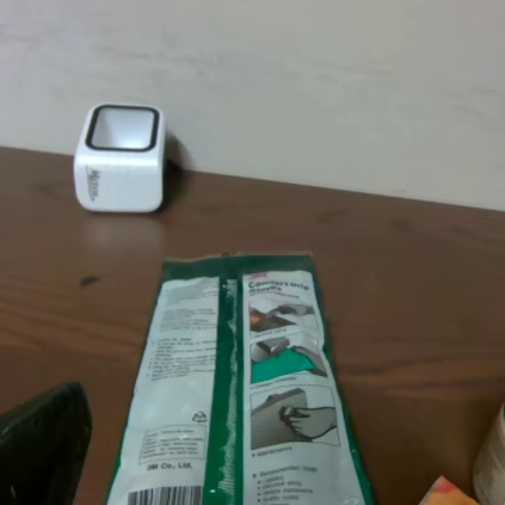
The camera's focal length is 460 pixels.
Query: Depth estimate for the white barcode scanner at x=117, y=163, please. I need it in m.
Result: It's 0.473 m away.
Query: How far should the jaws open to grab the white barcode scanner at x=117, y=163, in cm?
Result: I'd say 9.0 cm.
